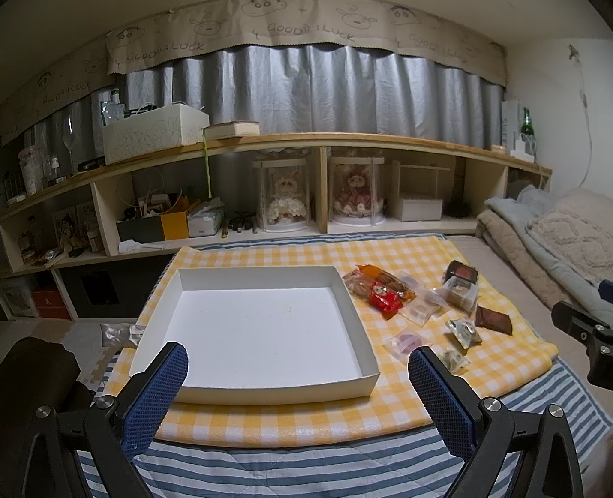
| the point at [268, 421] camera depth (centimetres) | 25 |
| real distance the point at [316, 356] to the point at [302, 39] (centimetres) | 100 |
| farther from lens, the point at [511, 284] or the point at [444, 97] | point at [444, 97] |
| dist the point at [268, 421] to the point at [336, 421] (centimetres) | 8 |
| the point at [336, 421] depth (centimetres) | 26 |
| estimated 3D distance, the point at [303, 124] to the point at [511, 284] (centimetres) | 83 |
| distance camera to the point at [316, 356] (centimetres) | 36 |
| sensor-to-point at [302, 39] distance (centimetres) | 77 |
